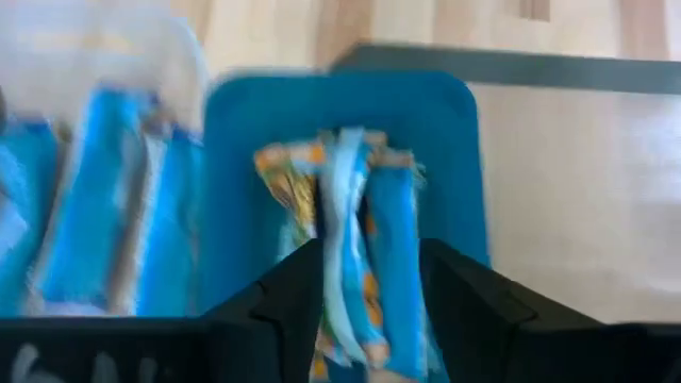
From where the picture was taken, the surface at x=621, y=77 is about 9.8 inches away.
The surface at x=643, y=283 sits 8.8 inches from the camera.
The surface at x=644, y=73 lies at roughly 9.8 inches from the camera.
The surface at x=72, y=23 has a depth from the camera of 9.1 inches.
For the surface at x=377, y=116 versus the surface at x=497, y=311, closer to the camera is the surface at x=497, y=311.
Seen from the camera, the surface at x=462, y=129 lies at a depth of 6.9 inches.
